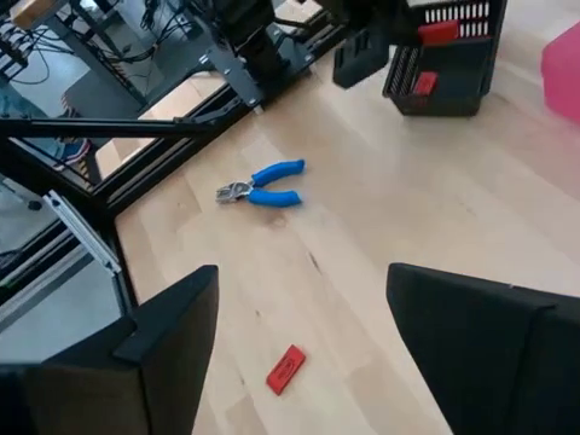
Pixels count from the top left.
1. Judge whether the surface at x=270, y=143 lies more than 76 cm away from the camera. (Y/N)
N
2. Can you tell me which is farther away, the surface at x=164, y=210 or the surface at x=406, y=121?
the surface at x=164, y=210
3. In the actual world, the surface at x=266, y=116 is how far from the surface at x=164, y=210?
21.4 cm
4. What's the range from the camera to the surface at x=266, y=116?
60.3 cm
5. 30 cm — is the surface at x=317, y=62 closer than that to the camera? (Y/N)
N
